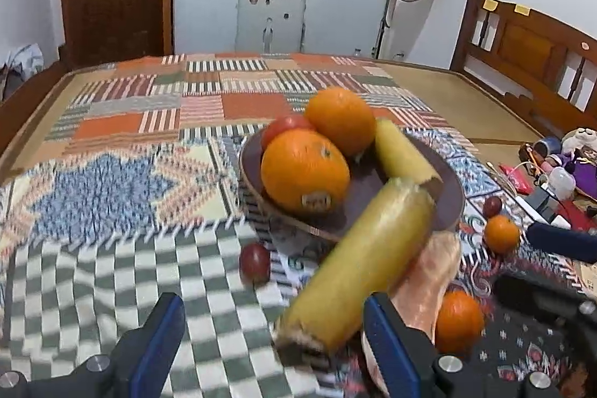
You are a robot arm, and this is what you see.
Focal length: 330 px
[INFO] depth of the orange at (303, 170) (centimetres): 20.4
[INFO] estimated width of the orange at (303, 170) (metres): 0.060
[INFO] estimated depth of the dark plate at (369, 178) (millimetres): 286
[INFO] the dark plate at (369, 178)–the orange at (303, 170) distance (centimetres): 10.6
